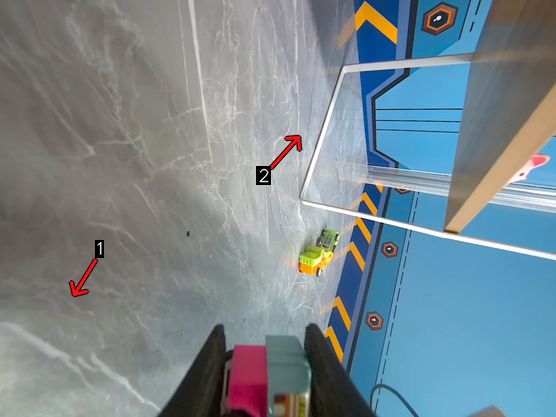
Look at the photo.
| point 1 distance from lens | 9.9 centimetres. |
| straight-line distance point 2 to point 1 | 22.7 centimetres. |
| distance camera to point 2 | 26.4 centimetres. |
